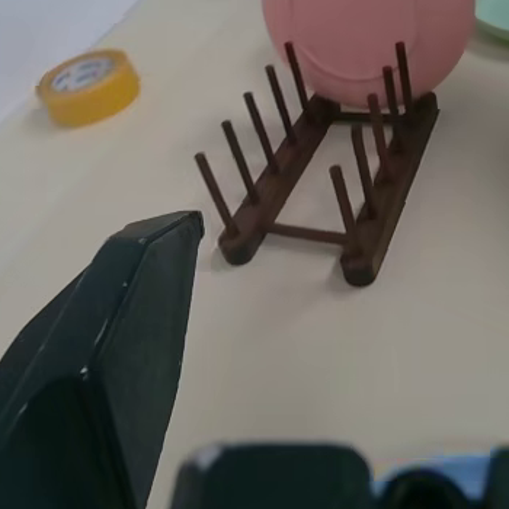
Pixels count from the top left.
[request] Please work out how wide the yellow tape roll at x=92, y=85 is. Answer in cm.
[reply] 10 cm
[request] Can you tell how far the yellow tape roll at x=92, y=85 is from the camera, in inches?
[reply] 24 in
